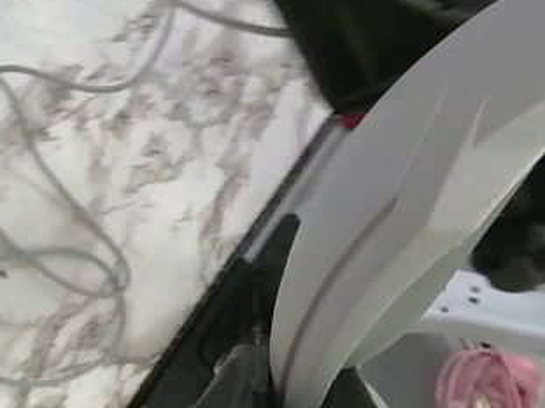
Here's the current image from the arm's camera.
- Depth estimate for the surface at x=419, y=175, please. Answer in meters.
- approx. 0.095 meters
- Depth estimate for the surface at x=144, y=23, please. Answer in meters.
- approx. 0.602 meters
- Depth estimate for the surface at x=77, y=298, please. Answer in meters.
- approx. 0.506 meters
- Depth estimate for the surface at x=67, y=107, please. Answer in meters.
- approx. 0.525 meters
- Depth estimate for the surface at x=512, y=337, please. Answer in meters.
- approx. 0.561 meters
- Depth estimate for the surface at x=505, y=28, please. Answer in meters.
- approx. 0.096 meters
